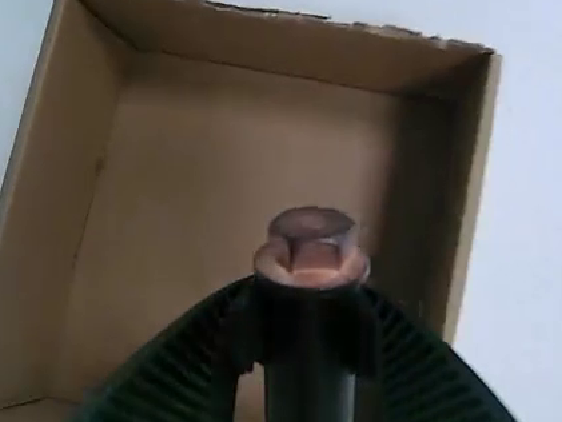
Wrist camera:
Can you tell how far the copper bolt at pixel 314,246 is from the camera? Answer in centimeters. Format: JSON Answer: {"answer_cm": 11.6}
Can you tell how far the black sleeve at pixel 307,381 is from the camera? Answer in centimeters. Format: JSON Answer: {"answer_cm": 12.5}
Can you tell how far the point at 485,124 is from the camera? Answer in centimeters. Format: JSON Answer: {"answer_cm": 18.1}
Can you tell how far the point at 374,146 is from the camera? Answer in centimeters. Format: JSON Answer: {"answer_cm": 23.2}
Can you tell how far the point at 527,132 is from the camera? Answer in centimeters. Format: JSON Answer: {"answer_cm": 22.4}
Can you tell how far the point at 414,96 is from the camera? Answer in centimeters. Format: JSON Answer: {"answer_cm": 23.0}
